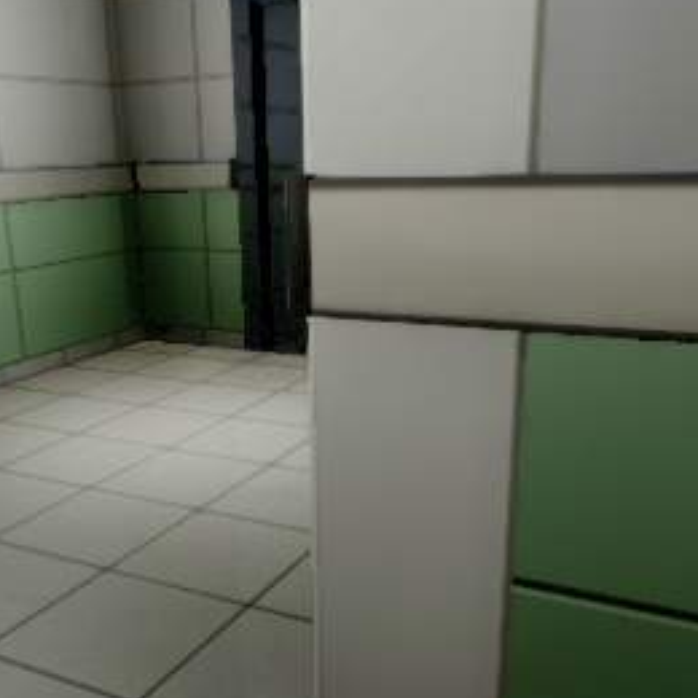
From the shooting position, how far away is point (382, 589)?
1.24 meters

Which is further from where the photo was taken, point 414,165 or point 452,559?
point 452,559

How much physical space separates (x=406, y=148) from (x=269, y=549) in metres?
1.80

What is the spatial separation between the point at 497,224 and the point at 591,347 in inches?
7.6

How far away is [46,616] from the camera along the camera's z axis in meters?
2.22

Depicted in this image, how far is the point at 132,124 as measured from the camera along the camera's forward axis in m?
5.48

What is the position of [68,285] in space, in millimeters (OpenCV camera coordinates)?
(-1703, -359, 5086)

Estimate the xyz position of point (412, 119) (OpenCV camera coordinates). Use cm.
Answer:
(7, -27, 109)

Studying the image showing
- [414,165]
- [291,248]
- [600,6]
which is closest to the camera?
[600,6]

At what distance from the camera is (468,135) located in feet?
3.50

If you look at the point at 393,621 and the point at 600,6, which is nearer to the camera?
the point at 600,6

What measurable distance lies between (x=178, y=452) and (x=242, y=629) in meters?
1.47

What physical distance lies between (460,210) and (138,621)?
5.26 feet

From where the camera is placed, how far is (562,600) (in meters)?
1.16

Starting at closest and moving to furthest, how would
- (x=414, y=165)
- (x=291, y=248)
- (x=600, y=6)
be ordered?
(x=600, y=6) → (x=414, y=165) → (x=291, y=248)

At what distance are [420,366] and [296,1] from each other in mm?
4275

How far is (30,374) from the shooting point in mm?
4807

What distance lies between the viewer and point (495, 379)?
1.11 metres

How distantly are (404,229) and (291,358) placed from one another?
4.13m

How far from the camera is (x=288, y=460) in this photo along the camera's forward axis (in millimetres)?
3432

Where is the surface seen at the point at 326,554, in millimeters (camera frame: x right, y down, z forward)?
(-39, 314, 1270)

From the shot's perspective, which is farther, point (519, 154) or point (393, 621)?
point (393, 621)

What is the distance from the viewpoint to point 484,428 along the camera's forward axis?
1.13 m
